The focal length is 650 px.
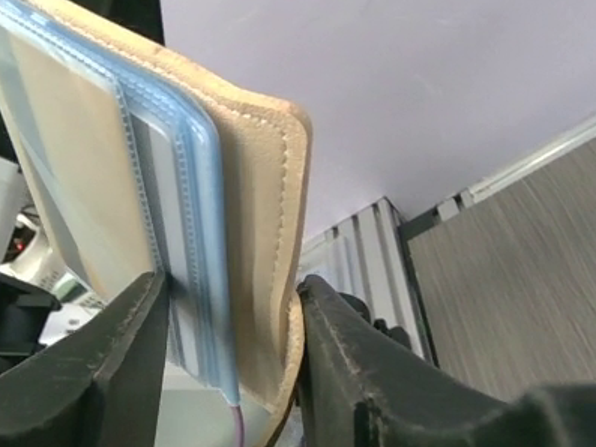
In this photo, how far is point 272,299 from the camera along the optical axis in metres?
0.135

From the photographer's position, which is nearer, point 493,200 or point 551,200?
point 551,200

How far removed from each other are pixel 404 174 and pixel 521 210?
0.172m

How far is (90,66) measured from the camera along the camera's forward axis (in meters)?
0.128

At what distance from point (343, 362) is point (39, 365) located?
0.139 ft

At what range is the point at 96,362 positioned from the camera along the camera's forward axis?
0.292 feet

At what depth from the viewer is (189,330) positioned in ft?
0.524

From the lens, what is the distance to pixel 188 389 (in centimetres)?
80.4

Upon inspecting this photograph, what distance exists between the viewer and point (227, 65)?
700mm

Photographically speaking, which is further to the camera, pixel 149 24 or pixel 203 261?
pixel 149 24

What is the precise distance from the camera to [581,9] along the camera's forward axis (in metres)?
0.676

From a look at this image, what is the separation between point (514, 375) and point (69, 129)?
1.549 feet

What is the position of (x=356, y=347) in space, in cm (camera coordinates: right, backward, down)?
(0.8, -9.7, 1.8)

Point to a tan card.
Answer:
(69,162)

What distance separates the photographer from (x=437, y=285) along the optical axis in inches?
25.91

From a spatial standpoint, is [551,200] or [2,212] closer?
[2,212]

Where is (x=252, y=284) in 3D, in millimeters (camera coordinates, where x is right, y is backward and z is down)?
(-10, -137, 13)

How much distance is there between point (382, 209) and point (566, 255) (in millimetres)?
255
